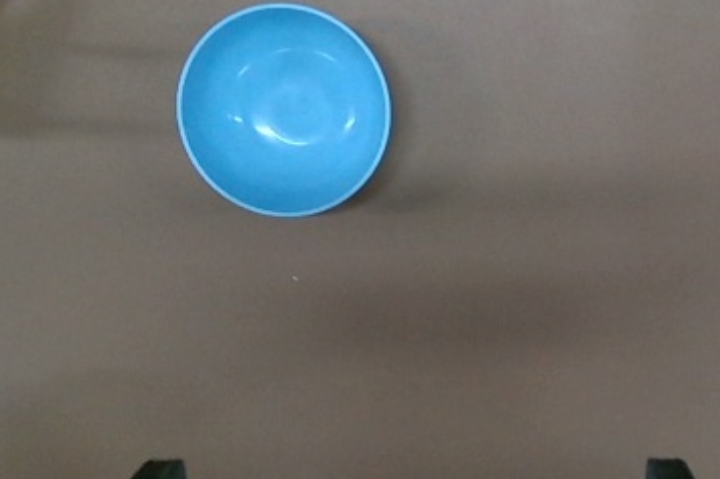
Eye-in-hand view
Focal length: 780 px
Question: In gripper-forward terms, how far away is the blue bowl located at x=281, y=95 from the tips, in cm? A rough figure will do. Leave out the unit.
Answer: 37

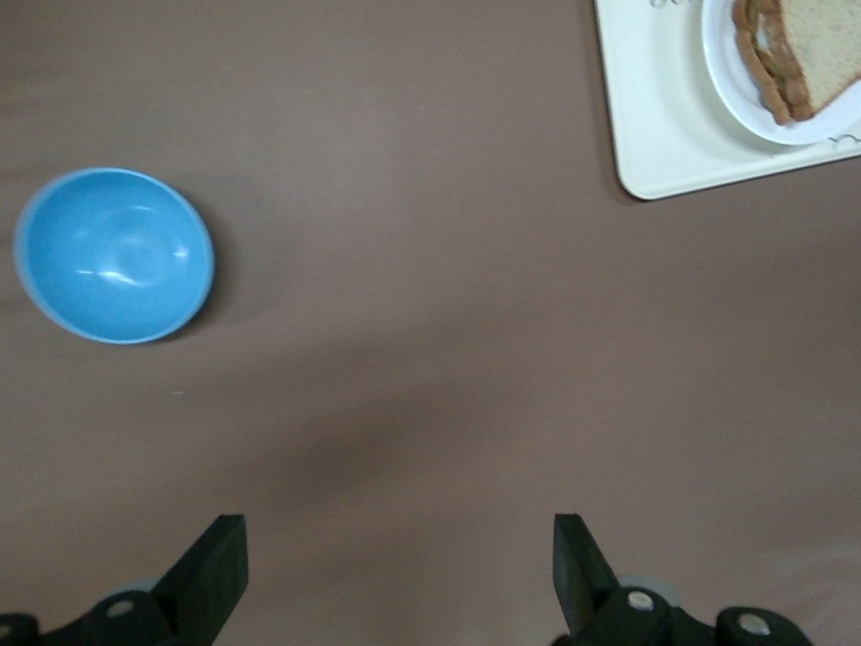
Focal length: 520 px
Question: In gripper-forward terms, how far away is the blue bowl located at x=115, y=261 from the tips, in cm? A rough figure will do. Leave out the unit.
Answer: 28

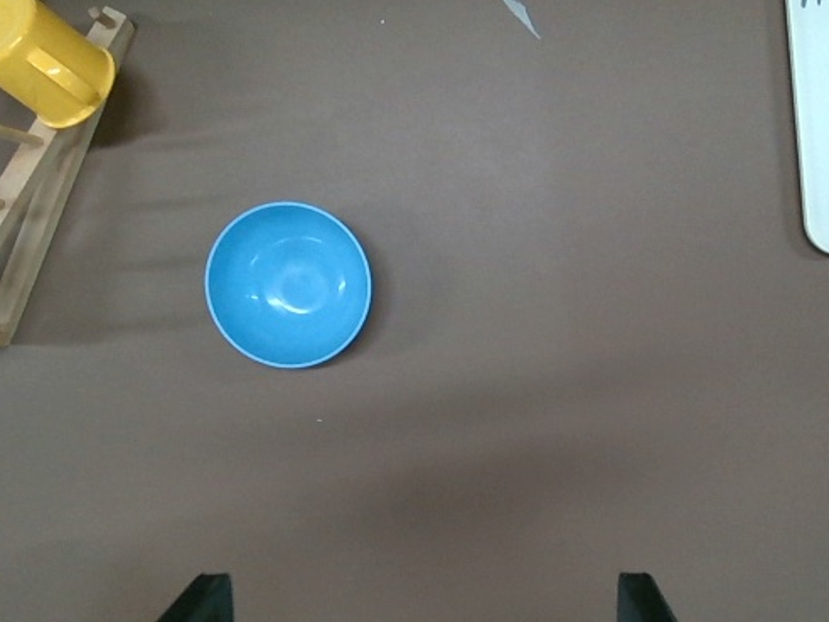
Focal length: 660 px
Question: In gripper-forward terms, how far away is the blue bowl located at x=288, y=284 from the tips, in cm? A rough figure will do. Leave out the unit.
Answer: 41

